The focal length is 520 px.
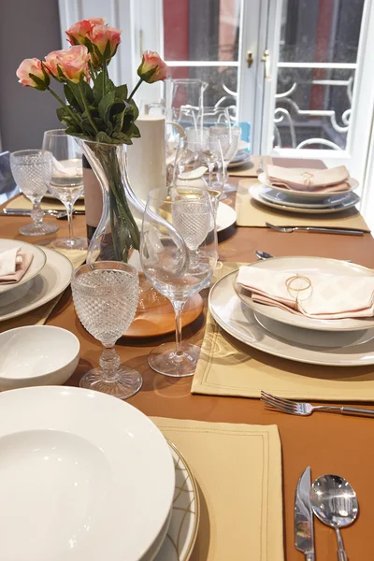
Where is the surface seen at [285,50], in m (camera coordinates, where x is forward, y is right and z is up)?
(3.03, 0.57, 1.33)

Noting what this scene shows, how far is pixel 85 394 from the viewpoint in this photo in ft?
1.77

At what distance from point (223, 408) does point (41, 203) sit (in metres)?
0.99

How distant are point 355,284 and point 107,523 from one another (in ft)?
1.70

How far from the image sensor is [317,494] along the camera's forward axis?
1.61ft

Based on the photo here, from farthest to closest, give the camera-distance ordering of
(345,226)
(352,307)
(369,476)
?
(345,226), (352,307), (369,476)

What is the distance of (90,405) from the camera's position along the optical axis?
530 mm

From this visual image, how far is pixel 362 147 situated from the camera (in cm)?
316

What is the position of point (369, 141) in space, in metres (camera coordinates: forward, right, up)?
(3.12, 1.09, 0.83)

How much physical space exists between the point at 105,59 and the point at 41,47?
228 centimetres

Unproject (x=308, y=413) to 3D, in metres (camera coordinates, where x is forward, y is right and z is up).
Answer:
(0.61, 0.14, -0.16)

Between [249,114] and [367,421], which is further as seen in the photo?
[249,114]

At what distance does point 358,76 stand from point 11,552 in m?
3.19

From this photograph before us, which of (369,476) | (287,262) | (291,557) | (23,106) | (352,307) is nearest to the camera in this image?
(291,557)

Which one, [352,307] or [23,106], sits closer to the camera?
[352,307]

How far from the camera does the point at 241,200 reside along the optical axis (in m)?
1.47

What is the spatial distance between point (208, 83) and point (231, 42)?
265 millimetres

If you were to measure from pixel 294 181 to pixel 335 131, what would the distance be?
2.10 metres

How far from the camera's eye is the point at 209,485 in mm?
502

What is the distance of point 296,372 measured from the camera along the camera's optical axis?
688 mm

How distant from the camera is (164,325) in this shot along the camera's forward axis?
0.80 meters

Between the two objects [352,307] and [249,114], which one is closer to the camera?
[352,307]

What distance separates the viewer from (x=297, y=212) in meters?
1.37
